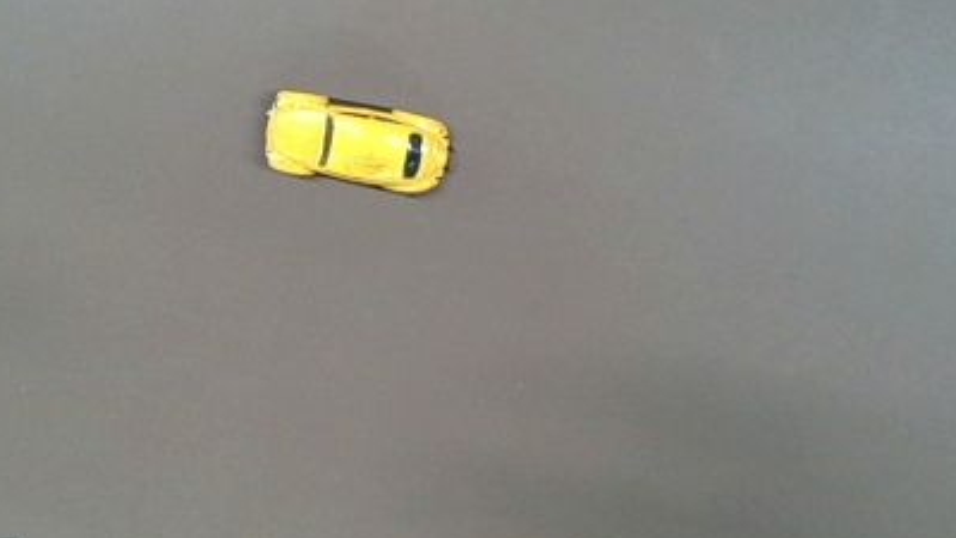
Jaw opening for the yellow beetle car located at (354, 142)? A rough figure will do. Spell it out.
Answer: Five centimetres
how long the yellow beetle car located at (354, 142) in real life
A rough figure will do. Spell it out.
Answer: Eleven centimetres
